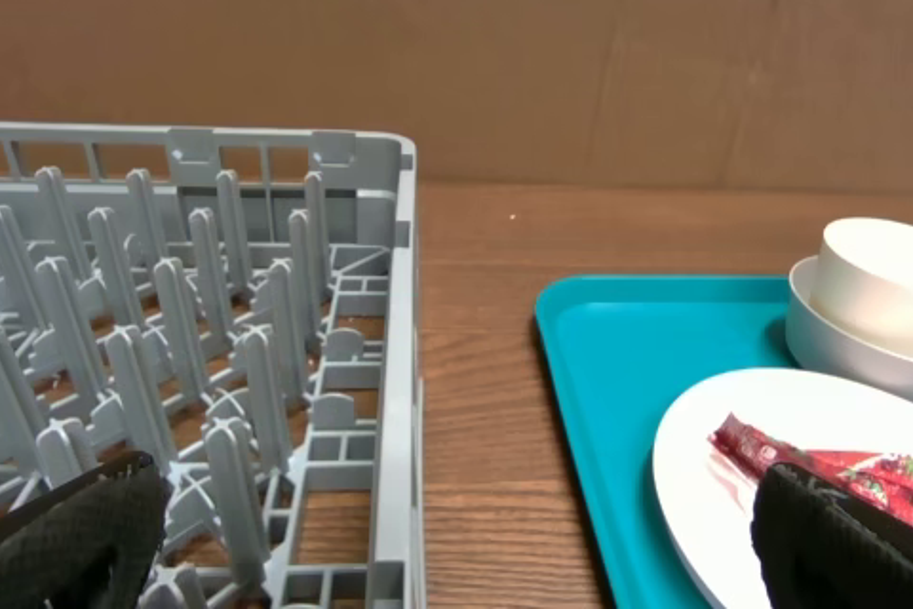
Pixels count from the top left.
If the hand sits mid-frame, which side of it, right or left, has more room to spare because of the cup?
Answer:
left
Is the cup closer to the image's left edge than to its right edge?
Answer:
no
Suppose a camera move to centre the white dish seen at [816, 410] is too small. Which side of centre will the white dish seen at [816, 410] still be on, right or left?
Answer:
right
